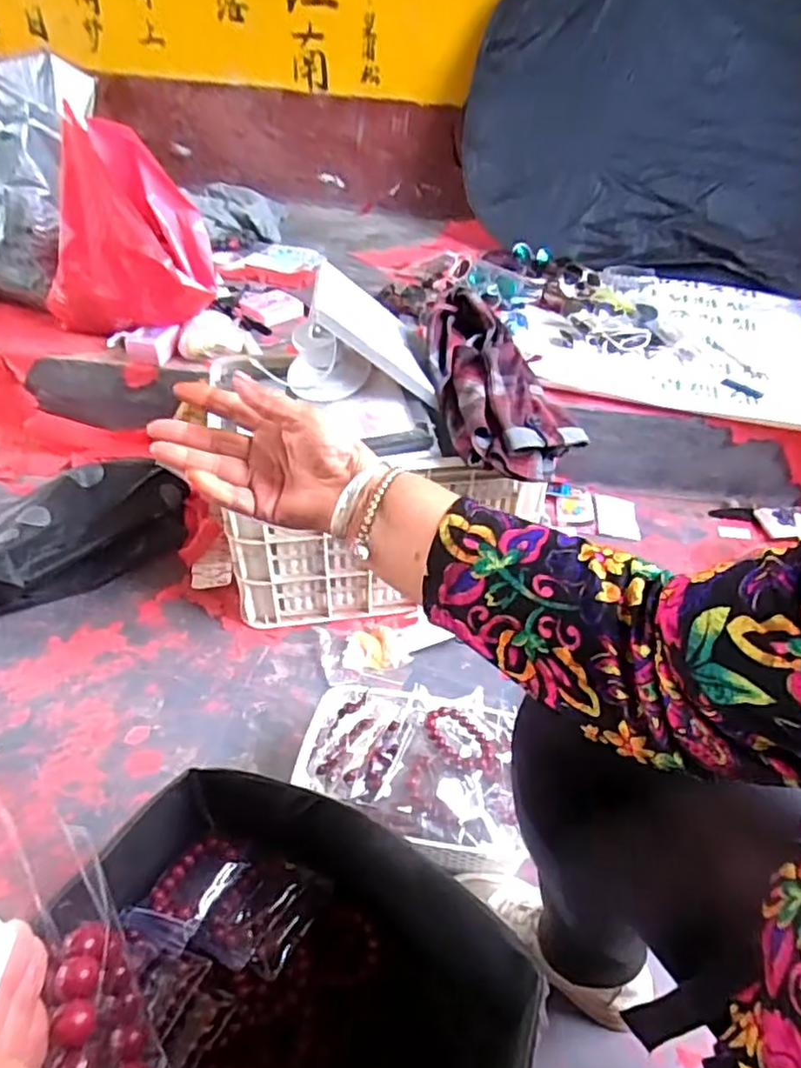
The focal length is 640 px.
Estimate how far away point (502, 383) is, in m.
0.919
